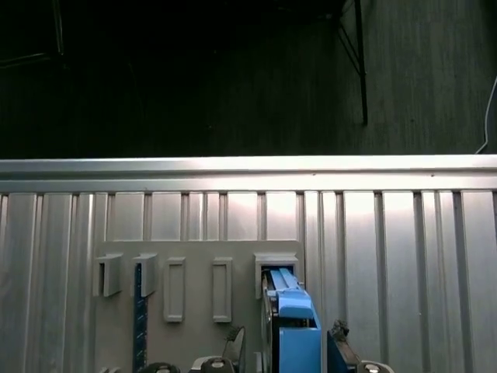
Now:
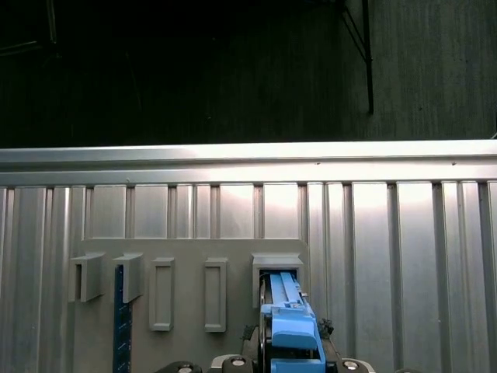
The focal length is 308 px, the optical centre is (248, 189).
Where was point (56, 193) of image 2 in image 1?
[81, 199]
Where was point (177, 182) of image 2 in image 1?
[189, 190]
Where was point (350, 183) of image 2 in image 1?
[342, 191]
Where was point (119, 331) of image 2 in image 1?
[138, 322]
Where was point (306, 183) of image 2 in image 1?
[303, 191]
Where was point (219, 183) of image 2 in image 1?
[227, 191]
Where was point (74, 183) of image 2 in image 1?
[97, 190]
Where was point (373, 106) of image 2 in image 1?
[367, 118]
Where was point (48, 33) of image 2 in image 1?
[55, 44]
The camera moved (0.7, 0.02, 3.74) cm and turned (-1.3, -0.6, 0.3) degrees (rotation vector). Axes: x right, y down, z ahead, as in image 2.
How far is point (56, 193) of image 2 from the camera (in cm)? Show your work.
Match in image 1: (81, 199)
Lens distortion: small
Corrected for the turn = (81, 199) rotated by (1.3, 0.6, -0.3) degrees = (85, 193)
Parallax in x = 85 - 56 = 29 px
Pixels from centre = 85 - 248 = -163 px
Depth = (focal length * move right - pixels from centre * move ahead) / parallax = (308 * 0.7 - (-163) * 3.74) / 29 = (215.6 - (-609.62)) / 29 = 825.22 / 29 = 28.5 cm
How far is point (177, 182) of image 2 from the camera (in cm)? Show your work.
Match in image 1: (189, 190)
Lens distortion: small
Corrected for the turn = (189, 190) rotated by (1.3, 0.6, -0.3) degrees = (192, 183)
Parallax in x = 192 - 177 = 15 px
Pixels from centre = 192 - 248 = -56 px
Depth = (focal length * move right - pixels from centre * move ahead) / parallax = (308 * 0.7 - (-56) * 3.74) / 15 = (215.6 - (-209.44)) / 15 = 425.04 / 15 = 28.3 cm
